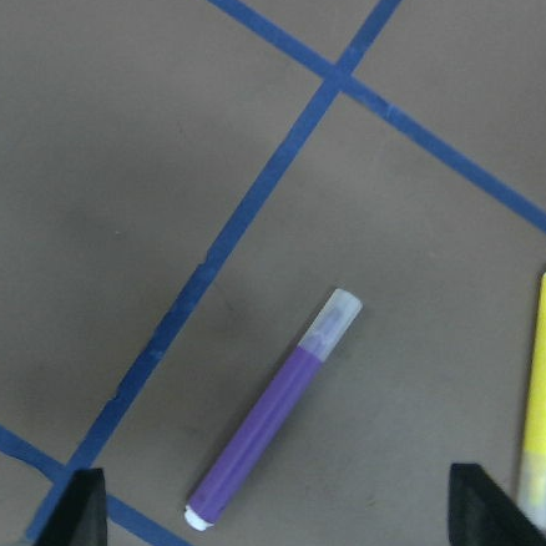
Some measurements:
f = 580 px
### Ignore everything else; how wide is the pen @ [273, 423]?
1.5 centimeters

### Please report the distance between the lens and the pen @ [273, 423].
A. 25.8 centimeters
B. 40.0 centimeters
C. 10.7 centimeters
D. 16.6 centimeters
A

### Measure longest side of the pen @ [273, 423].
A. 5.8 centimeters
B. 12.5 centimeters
B

